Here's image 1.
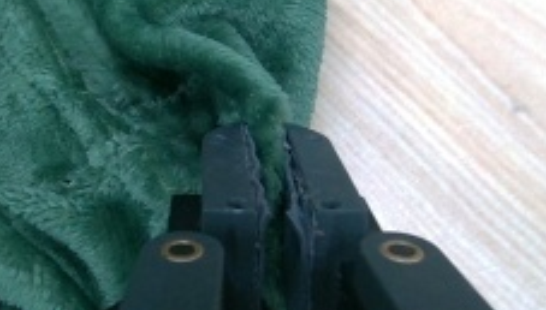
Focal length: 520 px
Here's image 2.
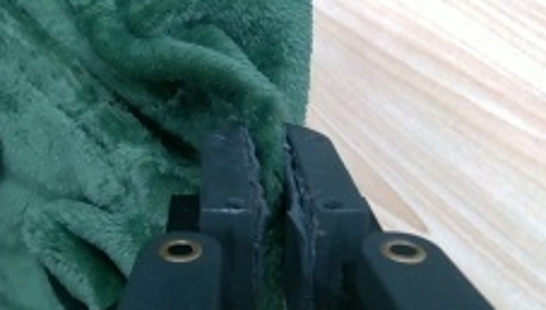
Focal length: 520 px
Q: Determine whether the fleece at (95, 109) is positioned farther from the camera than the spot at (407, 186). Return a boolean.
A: False
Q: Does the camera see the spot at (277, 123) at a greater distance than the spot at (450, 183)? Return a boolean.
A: False
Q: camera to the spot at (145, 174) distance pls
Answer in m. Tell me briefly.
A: Estimated at 0.107 meters.
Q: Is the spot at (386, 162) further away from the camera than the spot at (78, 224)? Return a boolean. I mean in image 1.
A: True
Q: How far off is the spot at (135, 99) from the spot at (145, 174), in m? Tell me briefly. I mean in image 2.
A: Close to 0.020 meters.
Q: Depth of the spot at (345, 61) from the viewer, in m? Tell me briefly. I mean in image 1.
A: The depth is 0.161 meters.
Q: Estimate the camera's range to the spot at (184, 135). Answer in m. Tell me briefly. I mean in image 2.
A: Roughly 0.113 meters from the viewpoint.
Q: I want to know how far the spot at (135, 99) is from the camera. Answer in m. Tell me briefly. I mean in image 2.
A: About 0.117 meters from the camera.
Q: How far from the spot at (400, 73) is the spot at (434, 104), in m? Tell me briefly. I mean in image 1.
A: Estimated: 0.013 meters.
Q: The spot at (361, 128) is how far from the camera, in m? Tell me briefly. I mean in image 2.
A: Roughly 0.266 meters.
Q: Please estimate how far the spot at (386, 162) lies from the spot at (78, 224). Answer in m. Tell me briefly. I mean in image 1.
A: Roughly 0.088 meters.
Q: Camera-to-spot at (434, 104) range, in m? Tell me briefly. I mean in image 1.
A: Maybe 0.156 meters.
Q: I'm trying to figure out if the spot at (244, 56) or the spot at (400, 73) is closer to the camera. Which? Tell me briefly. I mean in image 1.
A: The spot at (244, 56) is nearer.
